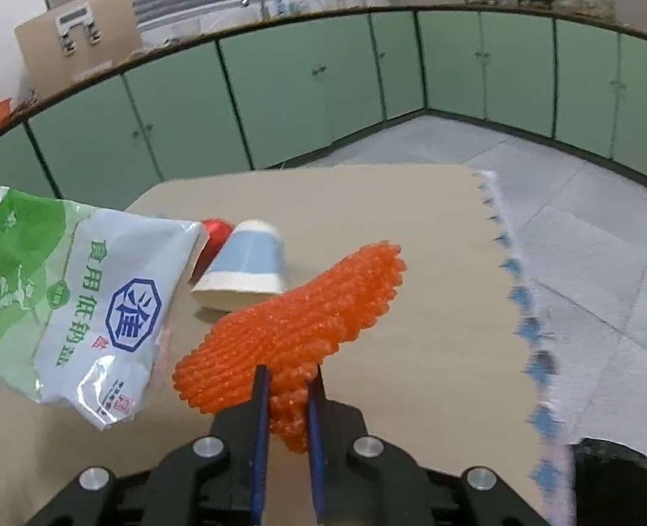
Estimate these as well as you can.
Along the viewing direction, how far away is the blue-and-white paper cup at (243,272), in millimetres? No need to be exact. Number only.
294
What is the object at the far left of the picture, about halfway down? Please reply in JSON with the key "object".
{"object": "green and white plastic packet with Chinese writing"}
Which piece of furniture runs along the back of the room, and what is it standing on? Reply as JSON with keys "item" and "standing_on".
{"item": "green cabinets", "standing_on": "grey tiled floor"}
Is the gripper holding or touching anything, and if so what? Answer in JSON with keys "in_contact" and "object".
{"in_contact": true, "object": "bumpy orange item, curved and elongated"}
